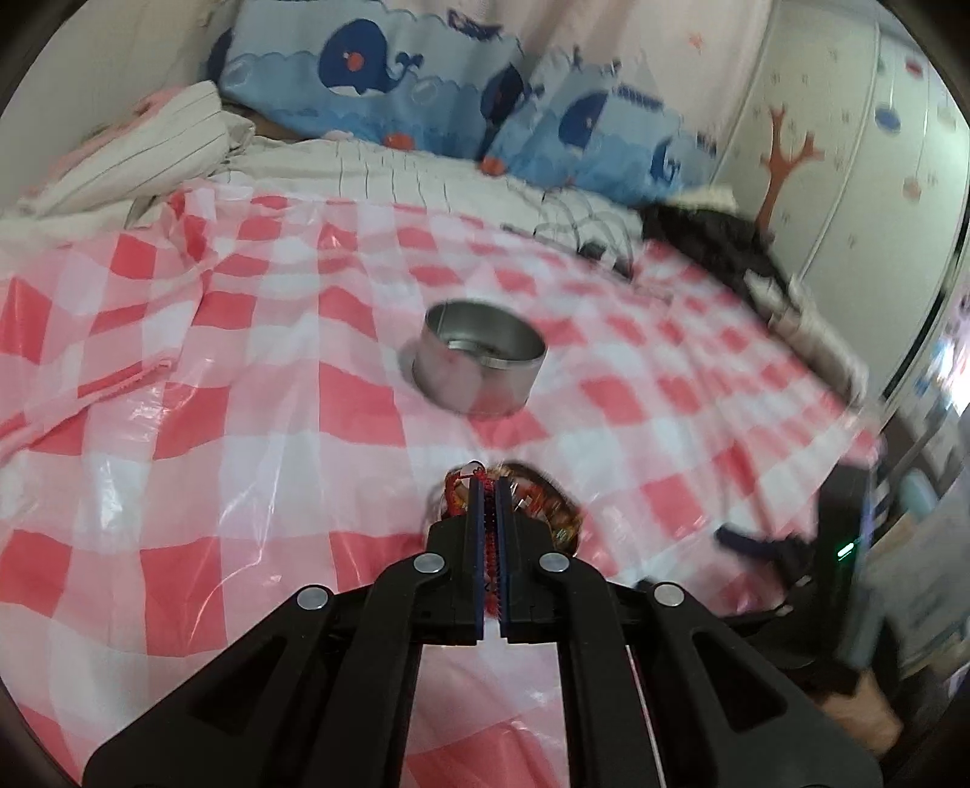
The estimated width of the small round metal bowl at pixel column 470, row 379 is 9.0 cm.
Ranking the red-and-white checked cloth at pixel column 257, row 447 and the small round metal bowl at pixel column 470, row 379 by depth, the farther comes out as the small round metal bowl.
